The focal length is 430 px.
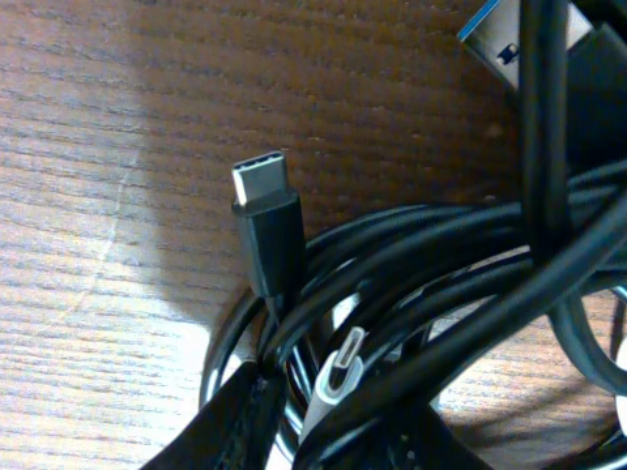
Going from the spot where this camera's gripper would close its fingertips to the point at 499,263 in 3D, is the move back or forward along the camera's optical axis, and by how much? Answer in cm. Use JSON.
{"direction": "back", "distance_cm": 1.9}

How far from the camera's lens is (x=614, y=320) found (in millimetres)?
96

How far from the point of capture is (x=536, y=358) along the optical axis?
100mm

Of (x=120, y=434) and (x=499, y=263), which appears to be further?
(x=120, y=434)

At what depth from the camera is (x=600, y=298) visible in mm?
93

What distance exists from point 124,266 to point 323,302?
0.042 metres

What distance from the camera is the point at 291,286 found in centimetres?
7.7

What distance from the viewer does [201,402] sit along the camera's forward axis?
0.101 meters

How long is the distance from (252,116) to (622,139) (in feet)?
0.205

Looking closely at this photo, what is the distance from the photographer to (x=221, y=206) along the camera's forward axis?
0.082 metres

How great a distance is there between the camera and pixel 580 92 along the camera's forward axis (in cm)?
6.6

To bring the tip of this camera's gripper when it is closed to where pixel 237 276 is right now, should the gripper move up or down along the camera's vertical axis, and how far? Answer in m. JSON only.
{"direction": "up", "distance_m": 0.025}

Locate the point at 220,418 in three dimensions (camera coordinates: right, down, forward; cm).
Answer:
(-1.5, 3.0, 6.8)

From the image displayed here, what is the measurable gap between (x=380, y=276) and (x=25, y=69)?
0.071 meters

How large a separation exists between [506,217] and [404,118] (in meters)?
0.025

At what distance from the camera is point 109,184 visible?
8.0 cm

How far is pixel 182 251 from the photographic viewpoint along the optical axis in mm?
86

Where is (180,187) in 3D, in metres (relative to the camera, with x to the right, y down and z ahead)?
(-0.025, -0.009, 0.081)

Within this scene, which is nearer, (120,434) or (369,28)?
(369,28)

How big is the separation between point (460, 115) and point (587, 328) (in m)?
0.044

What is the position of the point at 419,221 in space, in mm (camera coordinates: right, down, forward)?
(20, -3, 78)

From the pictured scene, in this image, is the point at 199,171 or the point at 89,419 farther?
the point at 89,419

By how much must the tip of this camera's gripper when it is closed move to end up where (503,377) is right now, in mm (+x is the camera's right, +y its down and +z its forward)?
(46, 1, 8)

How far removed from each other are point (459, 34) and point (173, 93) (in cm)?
4.9

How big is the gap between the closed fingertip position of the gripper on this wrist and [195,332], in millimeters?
29
